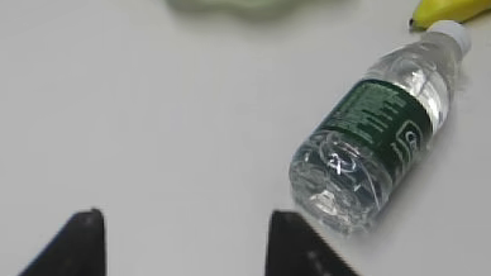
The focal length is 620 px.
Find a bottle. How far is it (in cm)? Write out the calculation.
Pixel: (348, 169)
Endpoints: (348, 93), (425, 148)
Span in pixels = sqrt((425 - 348)**2 + (148 - 93)**2) = 95 px
Actual span ~ 5.7 cm
Distance = focal length * actual span / span in pixels = 620 * 5.7 / 95 = 37.2 cm
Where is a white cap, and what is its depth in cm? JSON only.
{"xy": [449, 28], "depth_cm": 44.7}
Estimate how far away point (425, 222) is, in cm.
38.9
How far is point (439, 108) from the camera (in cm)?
40.0
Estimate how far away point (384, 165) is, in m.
0.361
